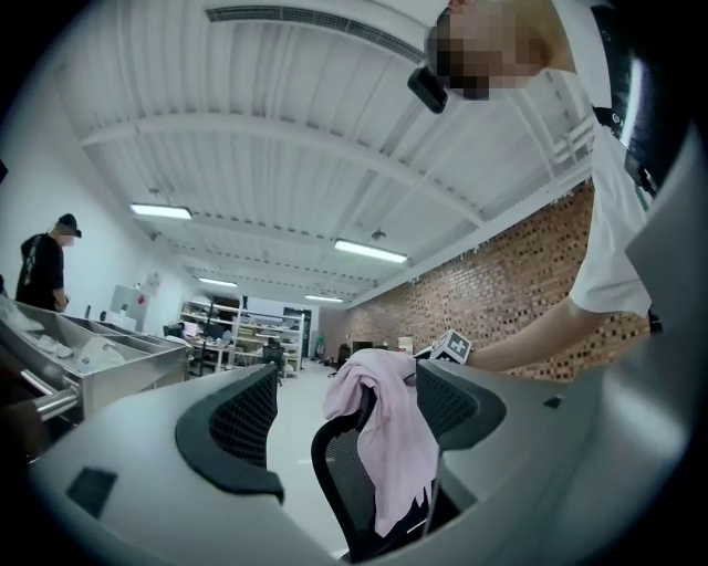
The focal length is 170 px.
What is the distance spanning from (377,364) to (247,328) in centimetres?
535.4

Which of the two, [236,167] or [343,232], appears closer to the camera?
[236,167]

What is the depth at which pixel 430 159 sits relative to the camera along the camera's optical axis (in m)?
1.429

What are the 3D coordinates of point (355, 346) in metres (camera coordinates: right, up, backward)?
(0.100, -1.699, -4.077)

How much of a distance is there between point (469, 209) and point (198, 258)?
556.9cm

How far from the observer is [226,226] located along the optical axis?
228.3 centimetres

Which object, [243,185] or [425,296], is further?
[425,296]

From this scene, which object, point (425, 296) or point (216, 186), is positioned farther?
point (425, 296)

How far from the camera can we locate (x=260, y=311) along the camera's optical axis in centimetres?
485.8

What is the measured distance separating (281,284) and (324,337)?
2214mm

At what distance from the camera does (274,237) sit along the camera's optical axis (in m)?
2.574

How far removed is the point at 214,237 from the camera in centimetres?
274.9

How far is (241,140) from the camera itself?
3.940 feet

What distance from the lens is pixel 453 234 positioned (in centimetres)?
248.7

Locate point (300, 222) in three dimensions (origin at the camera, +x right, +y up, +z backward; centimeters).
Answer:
(-81.1, 91.0, -249.7)

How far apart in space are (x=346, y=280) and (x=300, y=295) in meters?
1.632

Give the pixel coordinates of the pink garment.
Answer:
(393,441)

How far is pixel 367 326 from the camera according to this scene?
4654 millimetres
